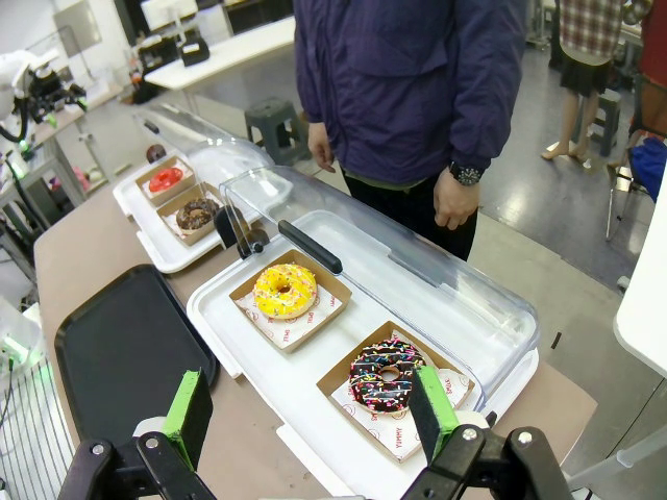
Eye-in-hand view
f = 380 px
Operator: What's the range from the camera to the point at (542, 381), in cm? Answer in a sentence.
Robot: Measured from the camera, the point at (542, 381) is 42 cm away.
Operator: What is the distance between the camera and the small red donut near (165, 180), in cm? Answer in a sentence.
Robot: Relative to the camera, the small red donut near (165, 180) sits at a depth of 84 cm.
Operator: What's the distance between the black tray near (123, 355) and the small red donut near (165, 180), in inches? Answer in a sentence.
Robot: As the crow flies, the black tray near (123, 355) to the small red donut near (165, 180) is 18 in.
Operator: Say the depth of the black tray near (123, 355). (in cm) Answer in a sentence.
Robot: The z-distance from the camera to the black tray near (123, 355) is 55 cm.
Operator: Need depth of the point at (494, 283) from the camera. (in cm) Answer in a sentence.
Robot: The distance from the camera to the point at (494, 283) is 50 cm.
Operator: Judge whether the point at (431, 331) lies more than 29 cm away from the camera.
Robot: Yes.
